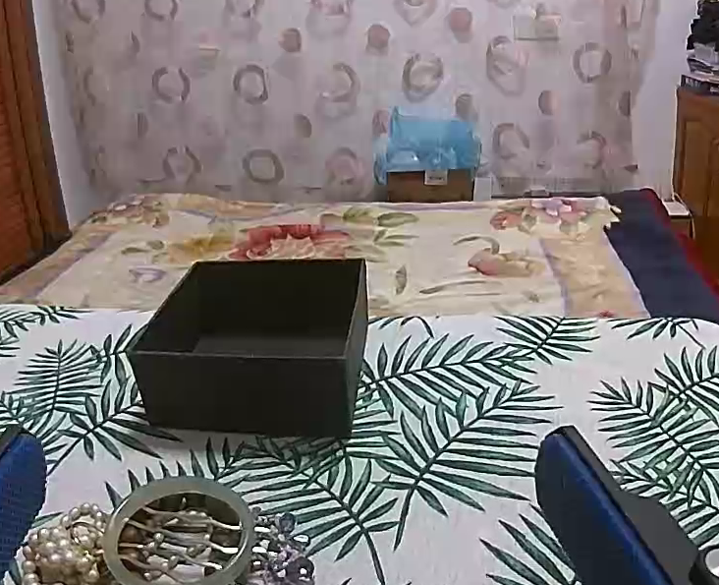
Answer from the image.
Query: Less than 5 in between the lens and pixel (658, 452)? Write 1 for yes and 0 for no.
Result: 0
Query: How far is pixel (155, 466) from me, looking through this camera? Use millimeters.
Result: ~325 mm
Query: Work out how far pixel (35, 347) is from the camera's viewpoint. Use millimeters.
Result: ~447 mm
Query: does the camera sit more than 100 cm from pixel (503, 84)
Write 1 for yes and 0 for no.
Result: 1
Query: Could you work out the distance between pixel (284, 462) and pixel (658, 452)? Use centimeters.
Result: ~21.4 cm
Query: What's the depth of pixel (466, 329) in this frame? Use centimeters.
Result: ~43.3 cm
